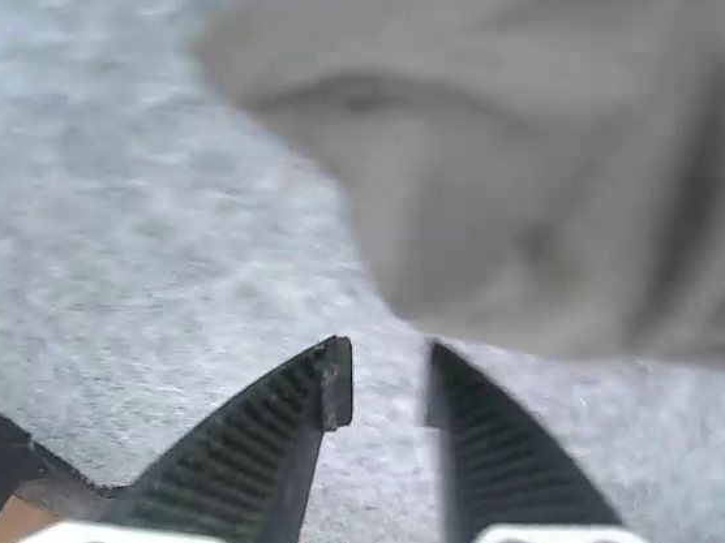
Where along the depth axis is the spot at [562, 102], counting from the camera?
0.14 meters.
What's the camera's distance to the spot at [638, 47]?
0.13 meters.
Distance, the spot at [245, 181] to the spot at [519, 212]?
0.08 meters.
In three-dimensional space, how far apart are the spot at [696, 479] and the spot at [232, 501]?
0.20 meters.
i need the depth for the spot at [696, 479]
0.22 meters.
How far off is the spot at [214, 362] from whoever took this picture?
0.21 meters.
